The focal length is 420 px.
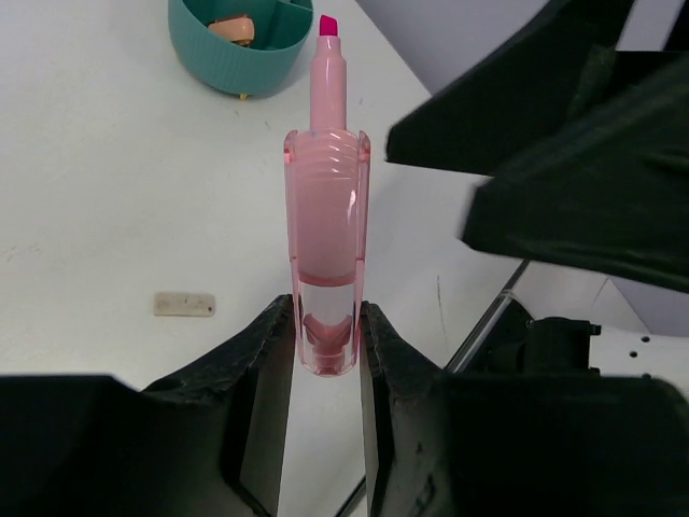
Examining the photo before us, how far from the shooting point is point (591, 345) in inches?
16.33

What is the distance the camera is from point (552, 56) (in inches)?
5.43

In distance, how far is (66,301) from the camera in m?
0.376

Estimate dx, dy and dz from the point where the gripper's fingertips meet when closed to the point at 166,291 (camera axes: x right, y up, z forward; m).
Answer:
(-0.169, -0.012, 0.264)

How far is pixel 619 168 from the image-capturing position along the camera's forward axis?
3.09 inches

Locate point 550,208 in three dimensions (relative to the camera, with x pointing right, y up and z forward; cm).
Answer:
(4.0, 1.0, 8.1)

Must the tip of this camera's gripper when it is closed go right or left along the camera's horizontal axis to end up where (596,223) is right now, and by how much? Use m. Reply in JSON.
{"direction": "right", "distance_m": 0.056}

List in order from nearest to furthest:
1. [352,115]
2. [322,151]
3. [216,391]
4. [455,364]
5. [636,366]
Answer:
[216,391], [322,151], [636,366], [455,364], [352,115]

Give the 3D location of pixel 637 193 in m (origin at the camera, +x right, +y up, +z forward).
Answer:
(0.056, 0.013, 0.080)

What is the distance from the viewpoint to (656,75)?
0.256 feet

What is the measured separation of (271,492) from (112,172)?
413mm

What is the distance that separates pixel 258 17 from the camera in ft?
1.441

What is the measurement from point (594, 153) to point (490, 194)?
0.020 metres

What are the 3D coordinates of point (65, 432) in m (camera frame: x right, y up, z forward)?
(-0.022, -0.013, 0.033)

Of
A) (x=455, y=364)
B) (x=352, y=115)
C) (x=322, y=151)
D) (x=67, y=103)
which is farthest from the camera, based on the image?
(x=352, y=115)

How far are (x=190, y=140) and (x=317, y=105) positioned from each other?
38.6 centimetres

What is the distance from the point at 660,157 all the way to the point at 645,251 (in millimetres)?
19

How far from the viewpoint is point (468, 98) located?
0.146 metres

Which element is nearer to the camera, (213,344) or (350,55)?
(213,344)

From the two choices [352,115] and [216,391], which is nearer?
[216,391]

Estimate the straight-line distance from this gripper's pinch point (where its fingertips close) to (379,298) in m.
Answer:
0.370

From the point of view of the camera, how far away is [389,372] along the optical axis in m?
0.083

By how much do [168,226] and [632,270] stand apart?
423 millimetres

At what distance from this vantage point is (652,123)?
0.075 meters

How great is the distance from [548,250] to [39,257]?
1.411 feet

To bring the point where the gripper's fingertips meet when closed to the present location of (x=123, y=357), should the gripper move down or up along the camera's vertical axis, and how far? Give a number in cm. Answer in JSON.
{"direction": "down", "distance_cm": 7.0}
